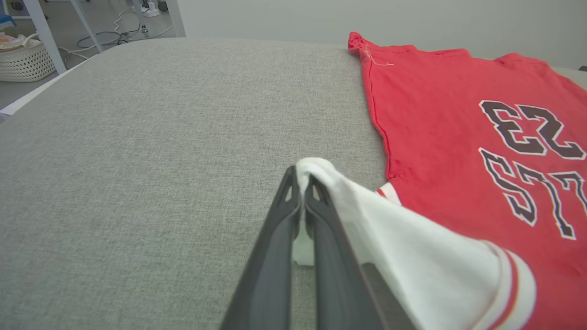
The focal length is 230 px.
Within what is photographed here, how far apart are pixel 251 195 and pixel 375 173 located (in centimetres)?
9.7

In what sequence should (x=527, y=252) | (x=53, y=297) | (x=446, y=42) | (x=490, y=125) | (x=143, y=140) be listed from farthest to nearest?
(x=446, y=42) → (x=490, y=125) → (x=143, y=140) → (x=527, y=252) → (x=53, y=297)

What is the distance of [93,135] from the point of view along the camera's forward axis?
19.5 centimetres

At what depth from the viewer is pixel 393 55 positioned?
30.7 cm

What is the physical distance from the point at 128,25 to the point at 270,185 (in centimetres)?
173.8

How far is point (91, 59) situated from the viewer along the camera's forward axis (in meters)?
0.33

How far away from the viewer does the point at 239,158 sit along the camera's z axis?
0.18 m

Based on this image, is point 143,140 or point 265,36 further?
point 265,36

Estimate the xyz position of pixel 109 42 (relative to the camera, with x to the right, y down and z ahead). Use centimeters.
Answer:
(-97.7, -60.9, 114.6)

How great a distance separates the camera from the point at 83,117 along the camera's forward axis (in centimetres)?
21.3

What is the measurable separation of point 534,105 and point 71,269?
454 millimetres

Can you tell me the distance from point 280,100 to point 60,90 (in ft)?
0.88

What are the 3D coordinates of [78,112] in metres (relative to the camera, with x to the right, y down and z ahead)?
(-0.218, -0.045, 0.219)

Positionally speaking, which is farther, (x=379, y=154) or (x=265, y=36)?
(x=265, y=36)

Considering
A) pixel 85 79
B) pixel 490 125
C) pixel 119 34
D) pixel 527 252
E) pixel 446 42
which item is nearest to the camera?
pixel 527 252

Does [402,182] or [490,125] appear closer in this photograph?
[402,182]

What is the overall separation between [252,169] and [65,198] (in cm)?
13.6

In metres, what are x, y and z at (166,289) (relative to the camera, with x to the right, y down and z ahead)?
(-0.072, 0.076, 0.124)

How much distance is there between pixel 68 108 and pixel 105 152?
0.10 m

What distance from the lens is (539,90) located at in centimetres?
27.0

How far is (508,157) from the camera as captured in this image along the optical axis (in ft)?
0.63

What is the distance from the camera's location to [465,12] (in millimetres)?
520

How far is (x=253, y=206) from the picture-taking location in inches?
6.12
